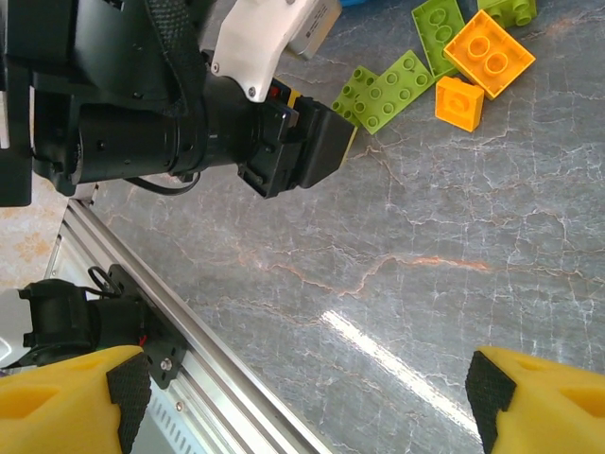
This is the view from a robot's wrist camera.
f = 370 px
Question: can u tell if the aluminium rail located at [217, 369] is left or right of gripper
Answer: left

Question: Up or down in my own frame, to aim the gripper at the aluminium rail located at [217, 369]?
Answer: down

